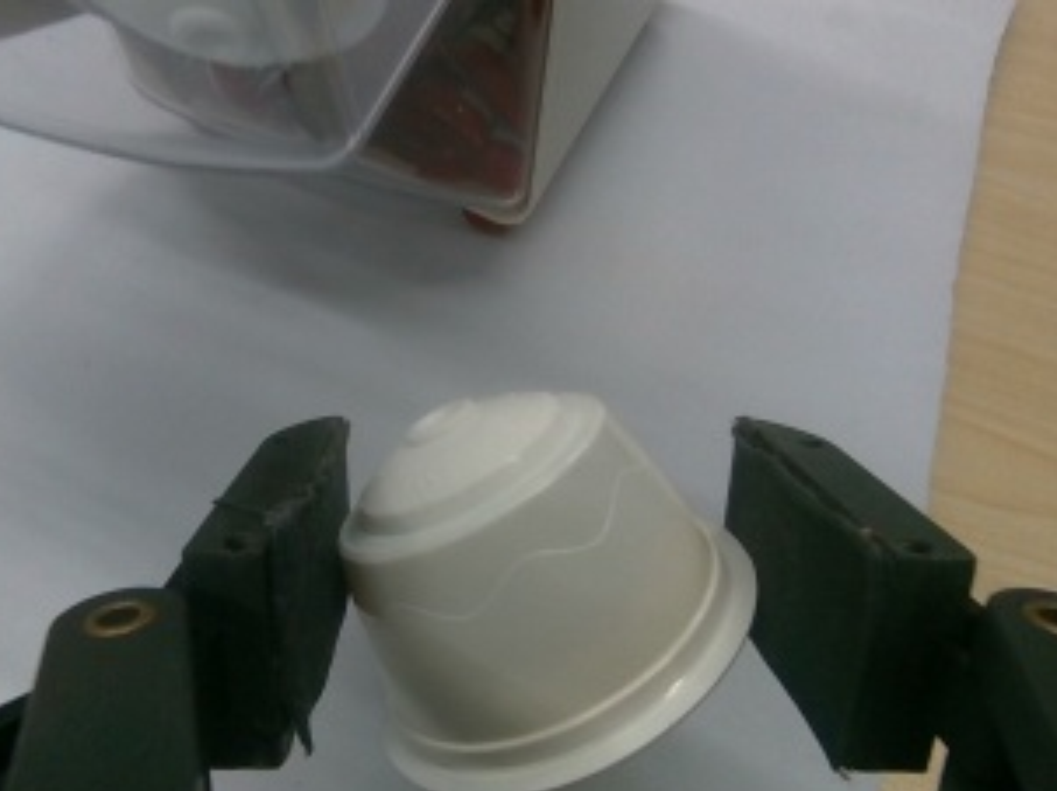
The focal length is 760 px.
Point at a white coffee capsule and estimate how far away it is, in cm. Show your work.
Location: (540, 586)
Edges: (387, 465), (650, 741)
Size in the image = sqrt((650 - 387)^2 + (741 - 465)^2) = 381 px
Actual size: about 4.1 cm
Depth = focal length * actual size / size in the image = 760 * 4.1 / 381 = 8.2 cm
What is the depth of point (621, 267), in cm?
20.9
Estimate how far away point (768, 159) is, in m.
0.236
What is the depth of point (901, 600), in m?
0.069
